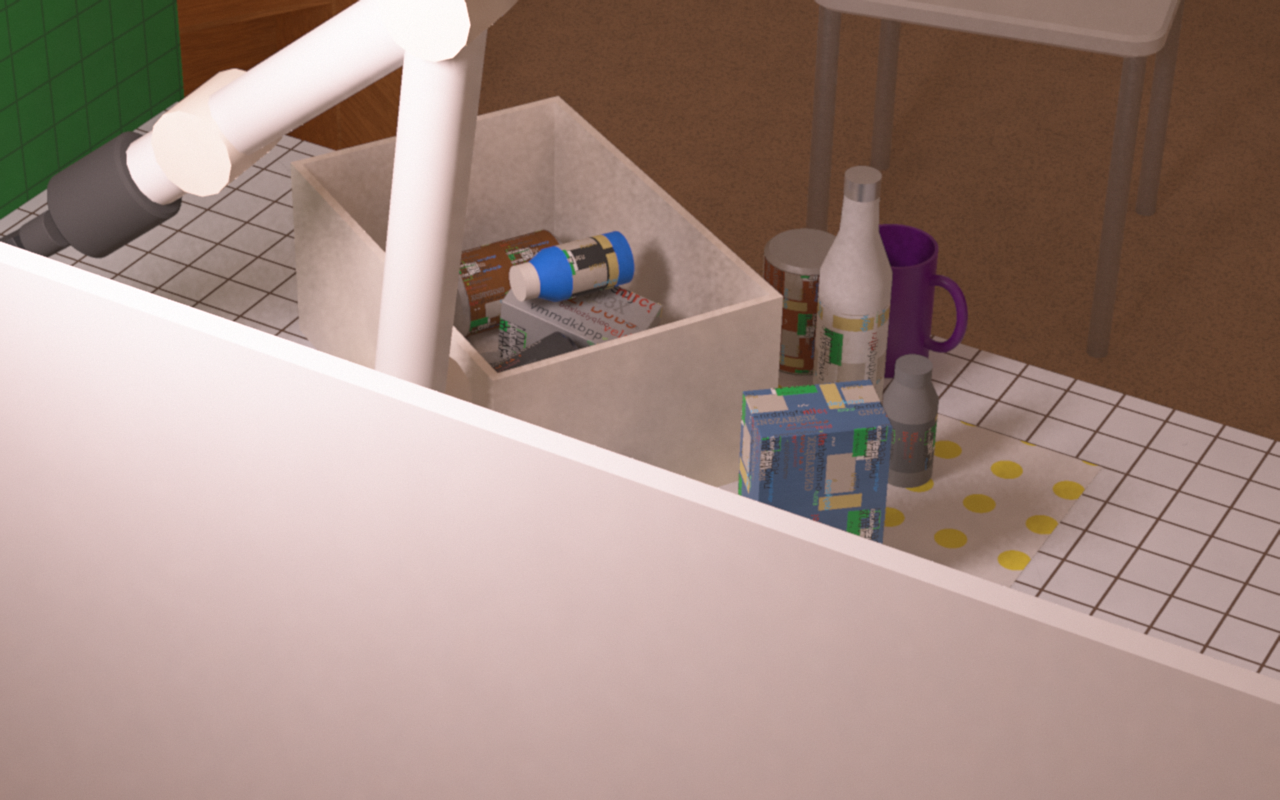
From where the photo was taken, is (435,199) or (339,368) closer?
(339,368)

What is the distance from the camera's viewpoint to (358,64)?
6.634 ft

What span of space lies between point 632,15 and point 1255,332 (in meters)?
1.202

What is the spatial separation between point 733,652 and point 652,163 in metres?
2.362

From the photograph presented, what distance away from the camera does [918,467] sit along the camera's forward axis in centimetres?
238.2

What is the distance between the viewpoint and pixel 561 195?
261.8 centimetres

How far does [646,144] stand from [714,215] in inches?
8.60

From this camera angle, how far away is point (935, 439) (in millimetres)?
2388

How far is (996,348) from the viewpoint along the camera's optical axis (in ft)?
12.252

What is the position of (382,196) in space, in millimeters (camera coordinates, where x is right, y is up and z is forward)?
(-225, 178, 2535)

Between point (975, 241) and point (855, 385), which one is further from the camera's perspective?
point (975, 241)

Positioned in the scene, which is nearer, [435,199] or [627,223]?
[435,199]

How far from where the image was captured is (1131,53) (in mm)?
3472

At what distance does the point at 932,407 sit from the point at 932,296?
0.179 meters

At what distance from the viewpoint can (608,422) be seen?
7.508ft

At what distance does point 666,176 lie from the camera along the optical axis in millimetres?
4086

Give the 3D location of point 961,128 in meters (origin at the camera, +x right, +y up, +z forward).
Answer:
(0.469, 0.396, 4.220)
